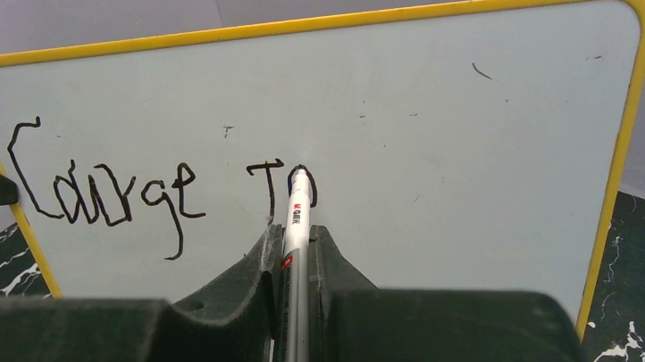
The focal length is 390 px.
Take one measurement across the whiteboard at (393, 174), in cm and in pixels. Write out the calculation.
Actual size ≈ 34.7 cm
Endpoints: (17, 215), (624, 150)
Apparent size = sqrt((624 - 17)^2 + (215 - 150)^2) = 610 px
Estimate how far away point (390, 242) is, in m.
0.233
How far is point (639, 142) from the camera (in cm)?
42.3
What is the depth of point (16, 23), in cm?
46.8
